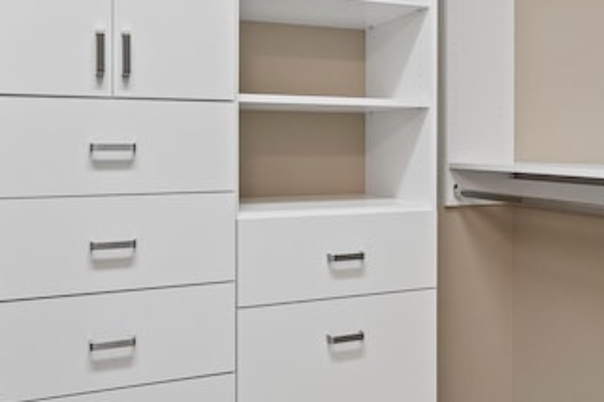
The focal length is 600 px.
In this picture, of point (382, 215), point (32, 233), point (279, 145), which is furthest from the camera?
point (279, 145)

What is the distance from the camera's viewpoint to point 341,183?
7.31 feet

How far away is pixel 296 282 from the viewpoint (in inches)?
67.1

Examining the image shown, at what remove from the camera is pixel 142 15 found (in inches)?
59.5

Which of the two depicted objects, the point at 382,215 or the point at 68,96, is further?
the point at 382,215

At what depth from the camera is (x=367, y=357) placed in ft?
5.90

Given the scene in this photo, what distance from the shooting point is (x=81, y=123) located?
148cm

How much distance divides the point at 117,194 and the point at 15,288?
1.02 ft

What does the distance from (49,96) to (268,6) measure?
28.4 inches

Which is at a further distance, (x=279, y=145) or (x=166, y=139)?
(x=279, y=145)

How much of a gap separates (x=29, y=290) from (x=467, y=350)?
5.47 ft

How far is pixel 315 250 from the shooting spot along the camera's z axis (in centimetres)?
171

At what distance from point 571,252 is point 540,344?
41 cm

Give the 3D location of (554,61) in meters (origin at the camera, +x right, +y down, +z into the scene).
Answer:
(0.93, -0.52, 2.17)

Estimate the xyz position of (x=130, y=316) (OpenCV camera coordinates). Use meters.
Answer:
(-0.43, 0.28, 1.56)

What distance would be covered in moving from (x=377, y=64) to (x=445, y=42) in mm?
338

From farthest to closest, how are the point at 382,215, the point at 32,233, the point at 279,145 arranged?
the point at 279,145 → the point at 382,215 → the point at 32,233

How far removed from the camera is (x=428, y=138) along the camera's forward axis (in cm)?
185

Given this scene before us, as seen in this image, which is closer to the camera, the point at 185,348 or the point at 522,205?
the point at 185,348

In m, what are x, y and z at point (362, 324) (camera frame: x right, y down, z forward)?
(0.18, 0.35, 1.79)

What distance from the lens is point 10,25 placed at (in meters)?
1.41

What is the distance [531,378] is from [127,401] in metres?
1.59

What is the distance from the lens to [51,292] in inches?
58.6
